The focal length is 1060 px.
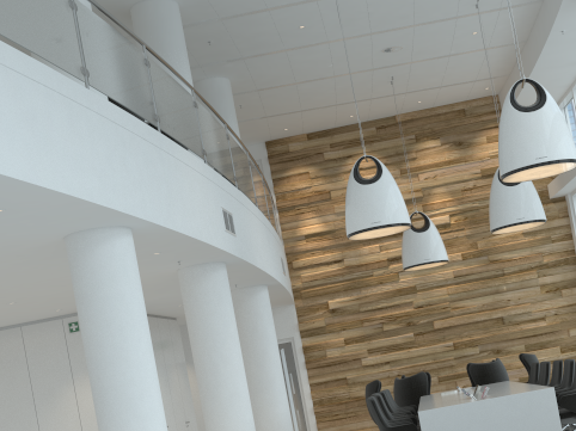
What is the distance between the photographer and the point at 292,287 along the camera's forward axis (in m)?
23.2

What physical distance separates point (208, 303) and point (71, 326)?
4085mm

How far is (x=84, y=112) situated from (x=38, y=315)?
7996mm

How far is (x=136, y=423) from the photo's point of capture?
1023 centimetres

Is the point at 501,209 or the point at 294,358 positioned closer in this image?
the point at 501,209

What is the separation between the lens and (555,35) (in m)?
17.5

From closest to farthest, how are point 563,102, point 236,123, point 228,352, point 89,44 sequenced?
point 89,44
point 228,352
point 236,123
point 563,102

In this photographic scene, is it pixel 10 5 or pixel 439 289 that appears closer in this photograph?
pixel 10 5

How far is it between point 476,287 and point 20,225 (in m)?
14.3

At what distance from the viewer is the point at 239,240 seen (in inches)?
575

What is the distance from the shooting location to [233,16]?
16.0 metres

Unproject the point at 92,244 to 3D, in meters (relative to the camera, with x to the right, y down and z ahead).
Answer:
(-1.88, 0.29, 10.50)

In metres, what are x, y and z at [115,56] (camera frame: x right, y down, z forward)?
(-1.69, -1.54, 10.96)

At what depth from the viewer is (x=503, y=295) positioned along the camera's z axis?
2239 centimetres

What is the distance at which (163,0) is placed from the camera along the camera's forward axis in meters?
14.9

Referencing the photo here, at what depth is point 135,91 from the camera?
11.3m

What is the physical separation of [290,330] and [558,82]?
7611 mm

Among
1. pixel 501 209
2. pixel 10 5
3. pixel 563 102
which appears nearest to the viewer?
pixel 10 5

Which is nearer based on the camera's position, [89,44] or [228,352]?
[89,44]

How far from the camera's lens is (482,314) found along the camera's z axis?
22.4m

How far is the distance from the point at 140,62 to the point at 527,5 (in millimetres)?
8180

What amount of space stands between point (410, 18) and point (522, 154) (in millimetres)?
6454

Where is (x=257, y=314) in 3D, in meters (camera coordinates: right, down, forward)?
(-0.52, 1.67, 17.95)
